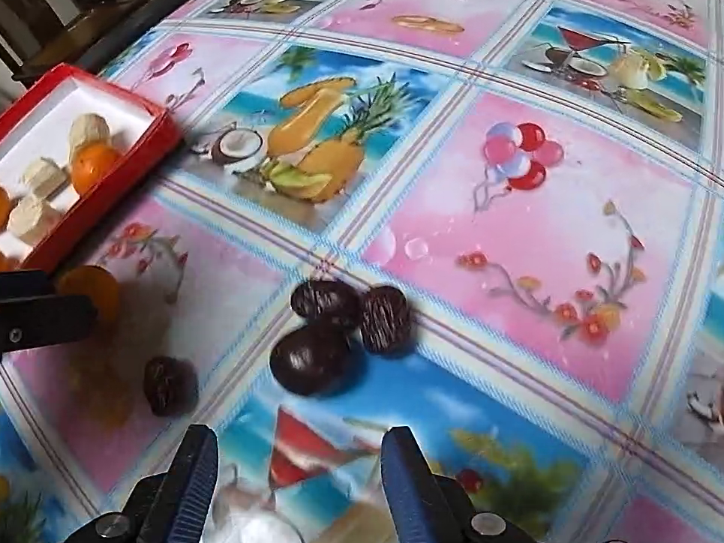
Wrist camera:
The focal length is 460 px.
Q: How far does the dark purple round fruit seen at <311, 359> lie from the point of view of this shot? Use cm.
A: around 16.1 cm
Q: Does the dark purple round fruit seen at <311, 359> fit in 1 cm of space side to side?
A: no
